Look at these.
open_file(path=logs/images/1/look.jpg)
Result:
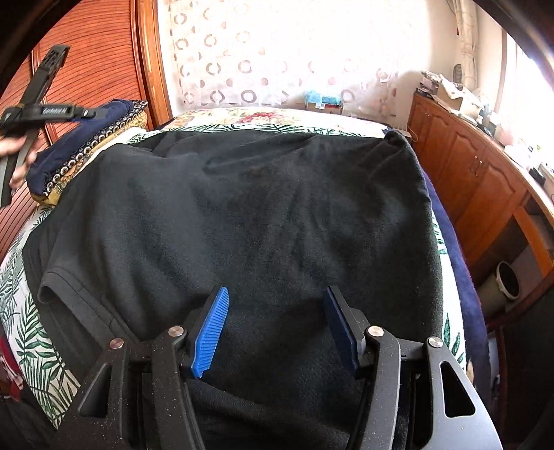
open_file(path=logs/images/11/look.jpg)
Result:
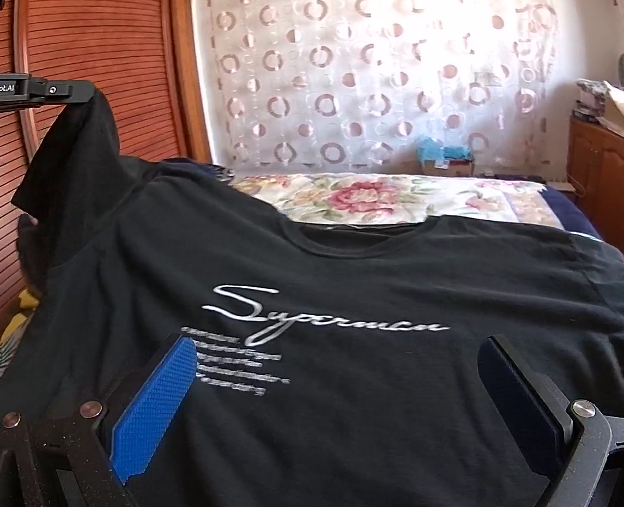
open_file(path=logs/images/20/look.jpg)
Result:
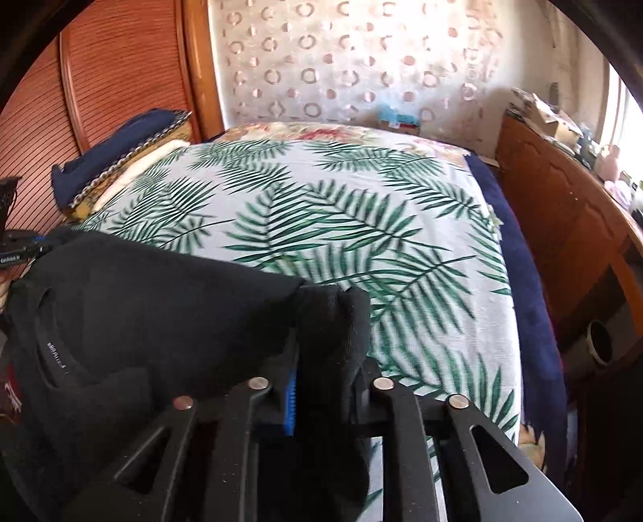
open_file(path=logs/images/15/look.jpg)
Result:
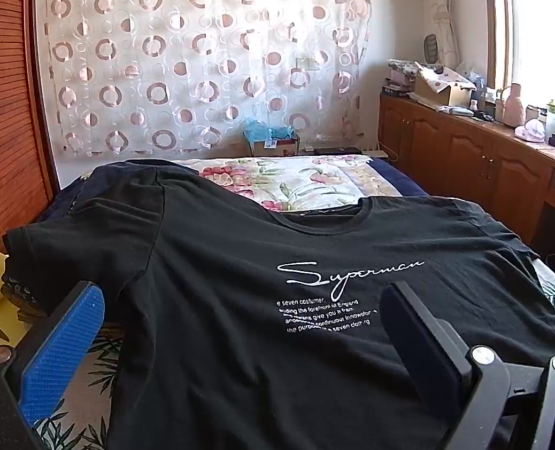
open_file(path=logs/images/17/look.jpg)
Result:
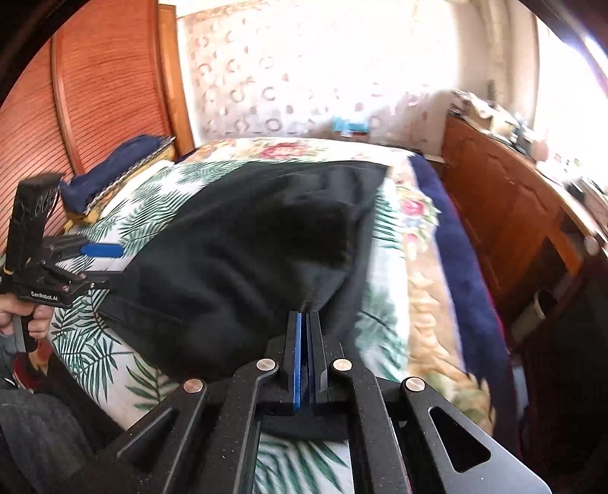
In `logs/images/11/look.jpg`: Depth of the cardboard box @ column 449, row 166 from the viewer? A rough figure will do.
1625 mm.

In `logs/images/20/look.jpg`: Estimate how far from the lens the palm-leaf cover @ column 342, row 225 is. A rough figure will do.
199 mm.

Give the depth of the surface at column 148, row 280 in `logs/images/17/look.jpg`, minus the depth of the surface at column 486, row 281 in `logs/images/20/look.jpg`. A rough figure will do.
25 mm.

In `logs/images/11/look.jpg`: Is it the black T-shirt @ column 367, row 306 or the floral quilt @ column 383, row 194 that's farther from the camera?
The floral quilt.

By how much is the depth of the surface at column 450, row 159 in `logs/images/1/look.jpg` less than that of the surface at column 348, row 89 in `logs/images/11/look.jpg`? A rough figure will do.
852 mm.

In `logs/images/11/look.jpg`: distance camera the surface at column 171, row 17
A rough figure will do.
998 mm.

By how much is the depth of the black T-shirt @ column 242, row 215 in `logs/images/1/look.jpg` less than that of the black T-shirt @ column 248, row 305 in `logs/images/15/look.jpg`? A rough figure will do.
156 mm.

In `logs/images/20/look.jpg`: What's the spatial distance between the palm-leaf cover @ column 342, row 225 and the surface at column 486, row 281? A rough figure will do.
124 mm.

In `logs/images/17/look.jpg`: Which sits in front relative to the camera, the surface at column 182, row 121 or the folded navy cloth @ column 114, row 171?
The folded navy cloth @ column 114, row 171.

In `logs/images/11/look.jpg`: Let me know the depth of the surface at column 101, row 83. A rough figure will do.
799 mm.

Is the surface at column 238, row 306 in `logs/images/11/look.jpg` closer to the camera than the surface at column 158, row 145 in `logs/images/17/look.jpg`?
Yes.

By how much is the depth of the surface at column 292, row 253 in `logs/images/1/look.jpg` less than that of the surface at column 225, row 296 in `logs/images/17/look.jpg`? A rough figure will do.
45 mm.

